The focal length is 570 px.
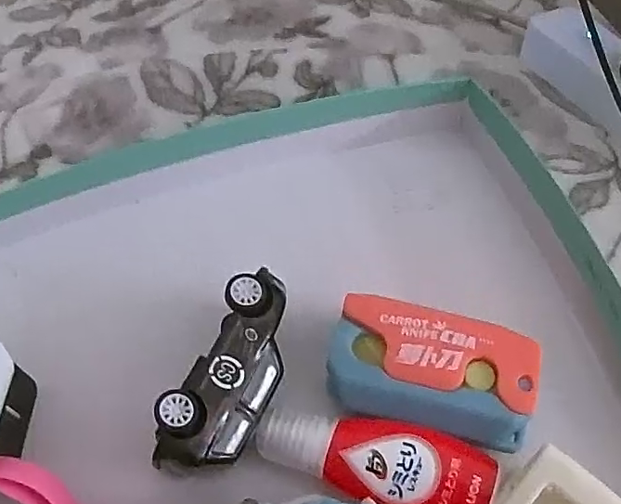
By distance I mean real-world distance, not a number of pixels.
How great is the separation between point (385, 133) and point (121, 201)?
122mm

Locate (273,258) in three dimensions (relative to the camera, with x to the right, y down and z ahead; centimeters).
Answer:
(-1.5, 0.3, 22.6)

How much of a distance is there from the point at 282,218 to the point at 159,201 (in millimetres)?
56

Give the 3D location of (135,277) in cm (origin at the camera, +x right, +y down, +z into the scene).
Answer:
(-7.0, 0.9, 22.3)

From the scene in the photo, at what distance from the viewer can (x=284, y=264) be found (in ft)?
0.736

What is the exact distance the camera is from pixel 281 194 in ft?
0.804

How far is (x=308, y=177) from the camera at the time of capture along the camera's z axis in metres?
0.250

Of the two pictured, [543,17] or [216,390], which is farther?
[543,17]

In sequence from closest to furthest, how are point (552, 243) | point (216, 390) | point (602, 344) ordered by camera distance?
point (216, 390) < point (602, 344) < point (552, 243)

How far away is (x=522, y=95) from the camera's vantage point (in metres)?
0.291

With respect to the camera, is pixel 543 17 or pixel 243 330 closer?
pixel 243 330

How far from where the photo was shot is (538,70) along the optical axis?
0.300 meters

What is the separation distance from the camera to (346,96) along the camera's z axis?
242 mm

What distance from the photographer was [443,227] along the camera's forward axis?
23.3 cm

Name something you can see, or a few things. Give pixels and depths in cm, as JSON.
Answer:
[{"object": "toy car", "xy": [229, 385], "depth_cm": 16.3}, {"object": "red bottle", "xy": [410, 473], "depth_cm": 15.5}, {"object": "teal-rimmed tray", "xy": [150, 153], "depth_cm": 23.2}]

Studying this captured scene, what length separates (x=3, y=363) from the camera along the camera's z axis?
152mm

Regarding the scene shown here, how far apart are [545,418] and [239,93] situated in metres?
0.212

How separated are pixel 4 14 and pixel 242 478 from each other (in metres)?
0.405
